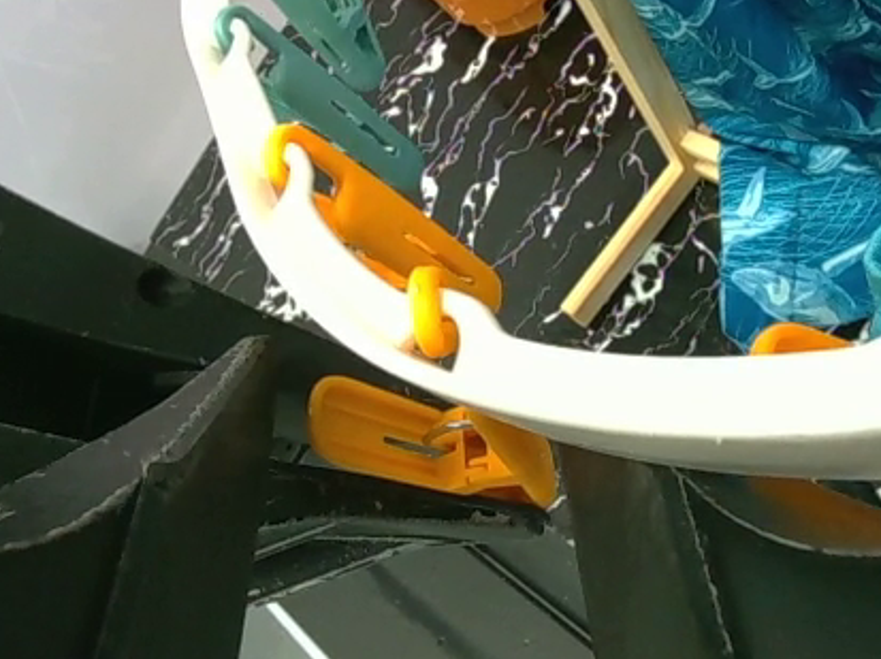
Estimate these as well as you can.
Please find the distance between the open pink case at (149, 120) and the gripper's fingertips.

no open pink case in this image

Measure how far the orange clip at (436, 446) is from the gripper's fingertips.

approximately 1.5 in

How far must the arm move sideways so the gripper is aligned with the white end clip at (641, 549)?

white end clip not found

